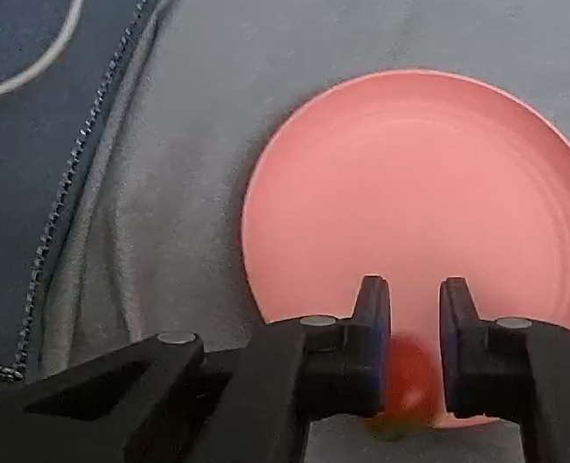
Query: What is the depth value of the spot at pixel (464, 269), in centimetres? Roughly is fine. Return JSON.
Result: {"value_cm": 33}
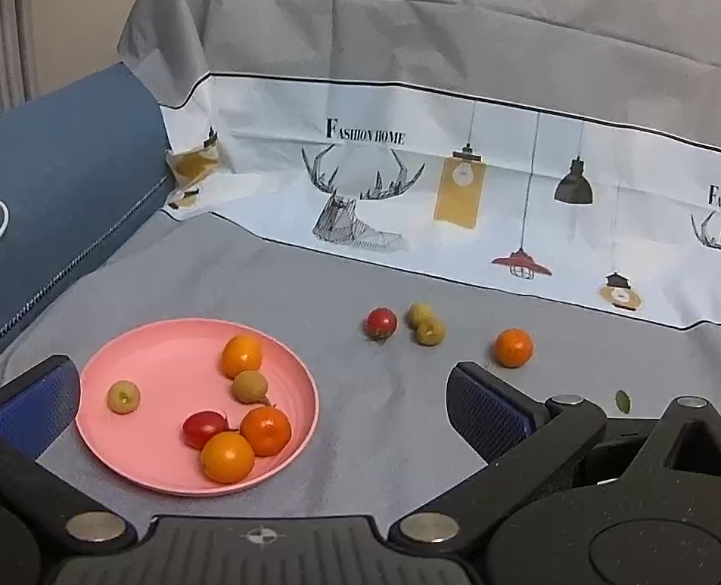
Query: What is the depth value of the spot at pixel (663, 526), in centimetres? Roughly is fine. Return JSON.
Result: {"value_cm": 6}
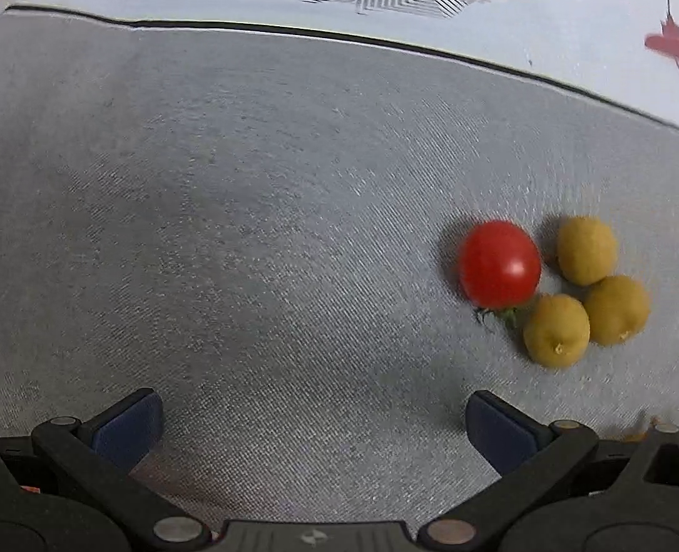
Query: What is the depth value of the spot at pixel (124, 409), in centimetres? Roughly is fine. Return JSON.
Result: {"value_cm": 11}
